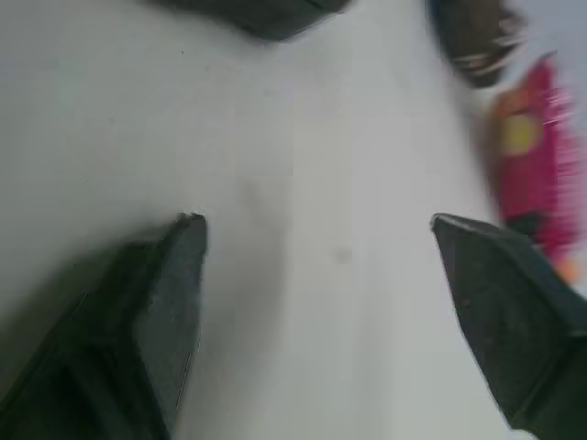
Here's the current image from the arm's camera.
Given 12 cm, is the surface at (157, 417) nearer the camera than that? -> yep
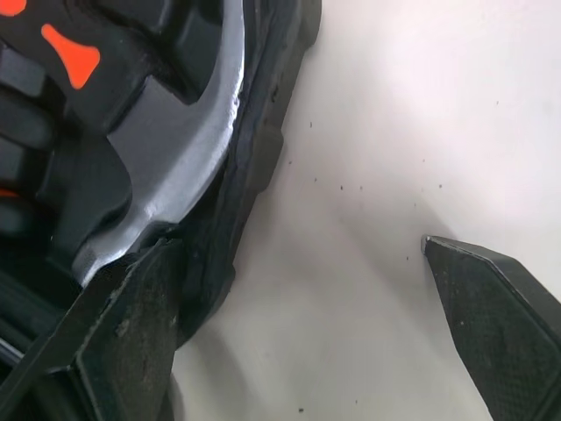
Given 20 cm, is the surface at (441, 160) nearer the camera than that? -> yep
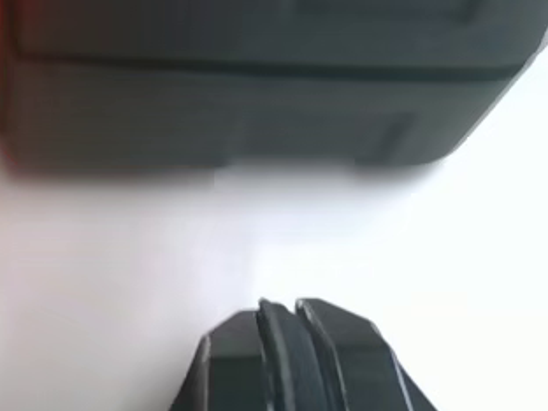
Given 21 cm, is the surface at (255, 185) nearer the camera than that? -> yep
